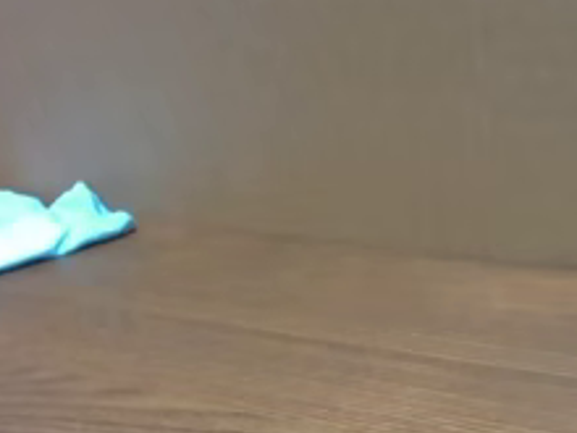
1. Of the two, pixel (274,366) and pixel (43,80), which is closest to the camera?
Pixel (274,366).
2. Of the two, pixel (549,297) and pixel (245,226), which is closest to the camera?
Pixel (549,297).
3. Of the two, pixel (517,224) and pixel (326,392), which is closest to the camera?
Pixel (326,392).
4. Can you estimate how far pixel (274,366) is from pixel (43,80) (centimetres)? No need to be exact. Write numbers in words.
Forty-two centimetres.
